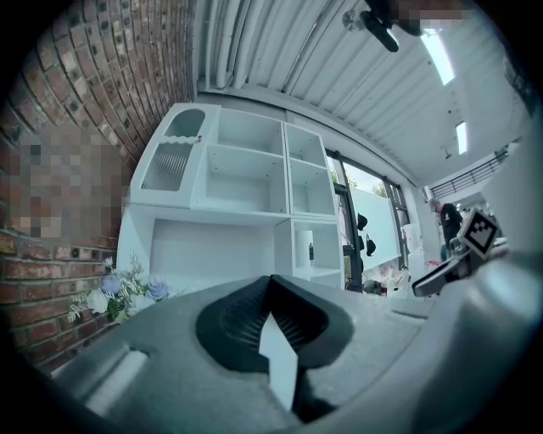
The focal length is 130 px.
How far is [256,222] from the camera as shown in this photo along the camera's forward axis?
0.634 metres

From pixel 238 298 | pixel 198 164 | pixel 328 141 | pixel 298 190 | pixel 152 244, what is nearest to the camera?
pixel 238 298

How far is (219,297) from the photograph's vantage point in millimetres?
73

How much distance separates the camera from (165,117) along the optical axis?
1.550ft

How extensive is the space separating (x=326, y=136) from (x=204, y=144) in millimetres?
1737

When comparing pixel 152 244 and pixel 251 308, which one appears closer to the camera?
pixel 251 308

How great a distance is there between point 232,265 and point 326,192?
0.691 m

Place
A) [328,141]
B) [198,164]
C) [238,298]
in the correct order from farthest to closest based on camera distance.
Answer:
[328,141], [198,164], [238,298]

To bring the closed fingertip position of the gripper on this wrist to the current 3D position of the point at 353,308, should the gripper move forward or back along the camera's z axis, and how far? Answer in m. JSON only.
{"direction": "back", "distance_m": 0.054}

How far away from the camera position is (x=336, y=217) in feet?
2.061

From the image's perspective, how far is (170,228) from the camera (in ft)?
2.058

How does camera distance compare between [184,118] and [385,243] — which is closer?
[184,118]

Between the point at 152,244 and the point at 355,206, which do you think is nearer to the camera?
the point at 152,244

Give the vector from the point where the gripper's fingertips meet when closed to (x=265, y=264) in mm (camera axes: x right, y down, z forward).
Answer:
(-34, 262, 650)

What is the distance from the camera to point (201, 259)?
25.64 inches

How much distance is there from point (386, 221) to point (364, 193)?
80.4 centimetres

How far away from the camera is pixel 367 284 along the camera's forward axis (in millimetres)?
1292

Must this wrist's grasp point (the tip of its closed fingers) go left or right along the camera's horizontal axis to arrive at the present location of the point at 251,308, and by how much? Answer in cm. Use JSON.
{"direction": "left", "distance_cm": 2.1}

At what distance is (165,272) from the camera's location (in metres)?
0.563

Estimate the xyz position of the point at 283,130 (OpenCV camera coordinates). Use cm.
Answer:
(8.2, -50.2, 69.1)

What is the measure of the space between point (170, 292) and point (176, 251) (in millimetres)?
567

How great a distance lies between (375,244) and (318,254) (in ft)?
4.946

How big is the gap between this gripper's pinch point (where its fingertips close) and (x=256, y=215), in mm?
417

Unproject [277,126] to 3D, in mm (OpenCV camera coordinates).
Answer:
(50, -571, 741)

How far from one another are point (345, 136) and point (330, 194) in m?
1.654

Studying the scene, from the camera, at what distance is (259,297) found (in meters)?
0.090

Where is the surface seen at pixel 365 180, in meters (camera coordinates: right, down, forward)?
(1.791, -0.625, 2.053)
